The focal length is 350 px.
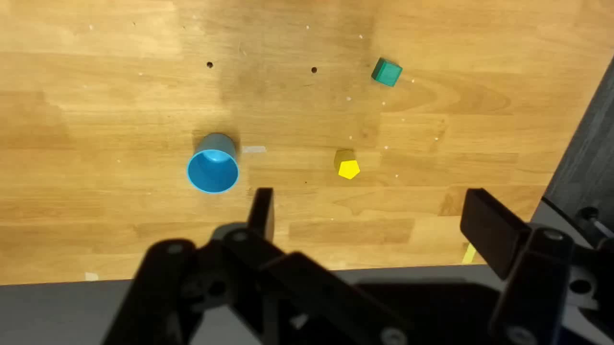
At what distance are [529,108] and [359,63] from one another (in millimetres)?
347

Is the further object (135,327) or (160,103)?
(160,103)

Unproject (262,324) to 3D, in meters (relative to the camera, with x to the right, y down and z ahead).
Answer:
(-0.013, 0.044, 0.102)

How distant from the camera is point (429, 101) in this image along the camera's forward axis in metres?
0.633

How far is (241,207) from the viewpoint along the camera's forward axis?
70.2cm

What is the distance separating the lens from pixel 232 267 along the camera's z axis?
0.109 m

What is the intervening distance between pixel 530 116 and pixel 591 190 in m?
1.923

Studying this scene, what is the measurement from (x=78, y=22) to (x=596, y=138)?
7.766ft

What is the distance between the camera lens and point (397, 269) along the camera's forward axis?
2.932 feet

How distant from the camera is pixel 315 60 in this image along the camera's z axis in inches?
22.59

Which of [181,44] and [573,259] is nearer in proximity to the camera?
[573,259]

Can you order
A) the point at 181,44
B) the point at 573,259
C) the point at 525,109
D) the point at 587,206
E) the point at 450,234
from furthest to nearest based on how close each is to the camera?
1. the point at 587,206
2. the point at 450,234
3. the point at 525,109
4. the point at 181,44
5. the point at 573,259

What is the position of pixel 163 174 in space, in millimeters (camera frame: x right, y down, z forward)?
(-265, 2, 647)

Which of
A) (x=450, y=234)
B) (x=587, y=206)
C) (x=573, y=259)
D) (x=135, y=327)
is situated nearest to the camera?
(x=135, y=327)

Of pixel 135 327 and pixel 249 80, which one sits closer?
pixel 135 327

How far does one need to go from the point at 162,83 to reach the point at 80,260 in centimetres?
43.0

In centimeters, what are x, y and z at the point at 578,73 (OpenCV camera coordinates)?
(49.1, -18.3, 63.9)

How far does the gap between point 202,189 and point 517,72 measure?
58.2 cm

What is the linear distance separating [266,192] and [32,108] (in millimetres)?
596

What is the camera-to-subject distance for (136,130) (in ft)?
1.965

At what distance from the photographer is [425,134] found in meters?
0.666

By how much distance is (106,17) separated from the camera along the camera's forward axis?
0.511 m

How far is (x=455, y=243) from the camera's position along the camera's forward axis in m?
0.824
